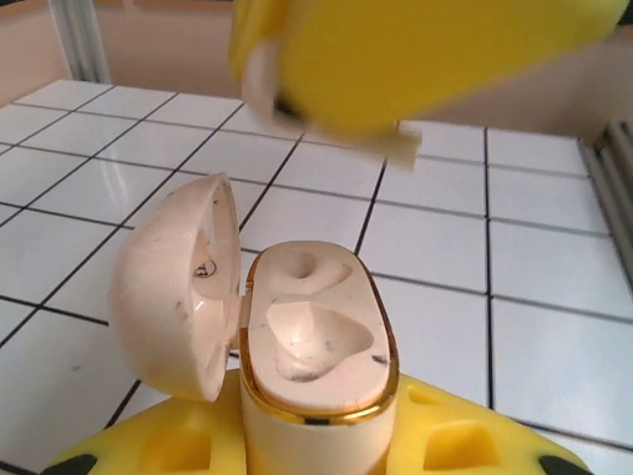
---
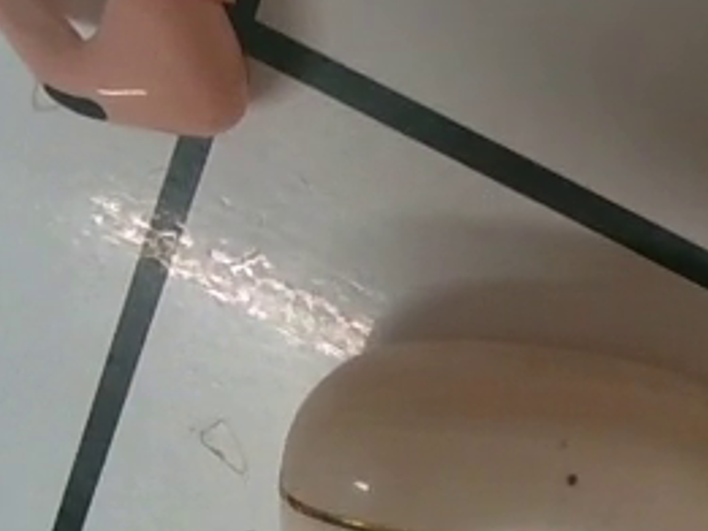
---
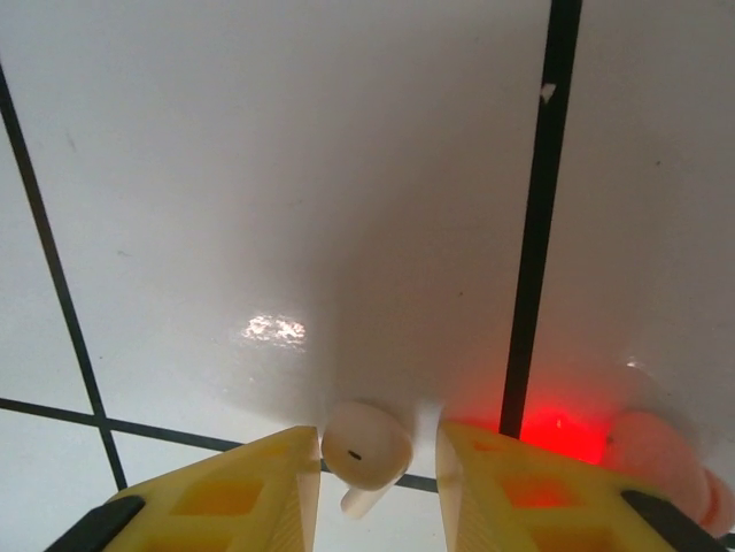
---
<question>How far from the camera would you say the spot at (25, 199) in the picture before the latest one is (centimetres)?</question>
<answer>13.8</answer>
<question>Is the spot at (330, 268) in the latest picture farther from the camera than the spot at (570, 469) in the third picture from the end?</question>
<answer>Yes</answer>
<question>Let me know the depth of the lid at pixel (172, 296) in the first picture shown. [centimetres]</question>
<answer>5.6</answer>
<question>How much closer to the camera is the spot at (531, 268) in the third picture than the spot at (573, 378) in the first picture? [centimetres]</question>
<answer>22.5</answer>
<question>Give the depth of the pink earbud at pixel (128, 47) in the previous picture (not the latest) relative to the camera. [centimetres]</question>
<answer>11.3</answer>
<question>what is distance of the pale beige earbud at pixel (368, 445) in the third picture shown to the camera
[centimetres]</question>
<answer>8.6</answer>
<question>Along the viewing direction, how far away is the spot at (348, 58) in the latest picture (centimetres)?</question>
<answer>6.8</answer>
